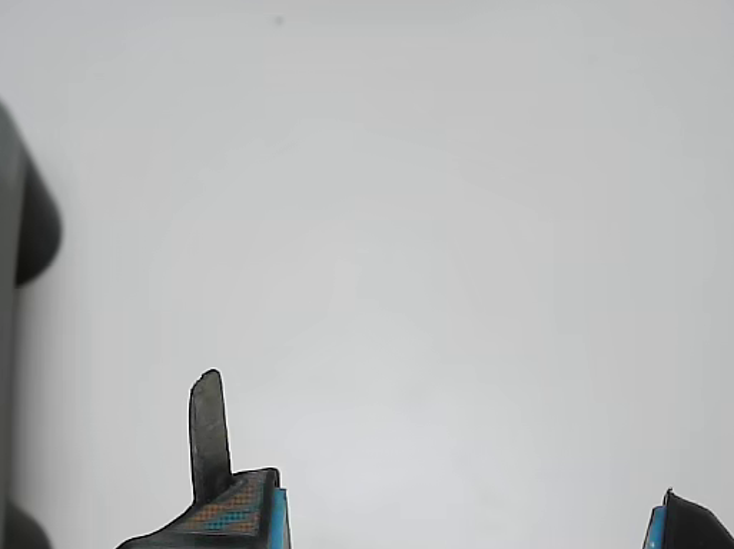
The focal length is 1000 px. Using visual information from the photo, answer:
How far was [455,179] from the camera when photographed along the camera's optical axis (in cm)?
32.9

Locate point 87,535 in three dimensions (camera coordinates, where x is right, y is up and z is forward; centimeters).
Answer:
(-8.4, -7.7, 27.5)

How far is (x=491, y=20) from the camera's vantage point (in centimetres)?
36.2

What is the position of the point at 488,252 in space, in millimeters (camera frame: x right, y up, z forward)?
(39, 7, 316)

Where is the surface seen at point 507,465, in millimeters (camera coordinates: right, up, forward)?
(41, -56, 284)

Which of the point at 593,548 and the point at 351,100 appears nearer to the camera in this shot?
the point at 593,548

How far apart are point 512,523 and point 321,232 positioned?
0.112 m

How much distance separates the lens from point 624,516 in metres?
0.275

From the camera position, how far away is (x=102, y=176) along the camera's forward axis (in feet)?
1.093

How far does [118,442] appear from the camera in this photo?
0.289 metres

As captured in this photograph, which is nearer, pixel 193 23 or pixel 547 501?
pixel 547 501

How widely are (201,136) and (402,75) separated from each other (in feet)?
0.247

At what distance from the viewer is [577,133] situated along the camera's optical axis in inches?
13.26

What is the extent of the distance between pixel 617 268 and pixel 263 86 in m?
0.140

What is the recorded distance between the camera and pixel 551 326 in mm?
304

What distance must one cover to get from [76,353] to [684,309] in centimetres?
19.6

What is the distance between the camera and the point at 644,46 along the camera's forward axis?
14.00 inches

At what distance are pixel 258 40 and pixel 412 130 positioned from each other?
71 mm

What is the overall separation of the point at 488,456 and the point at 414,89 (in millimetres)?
136

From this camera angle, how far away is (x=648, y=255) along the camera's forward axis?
31.4 cm
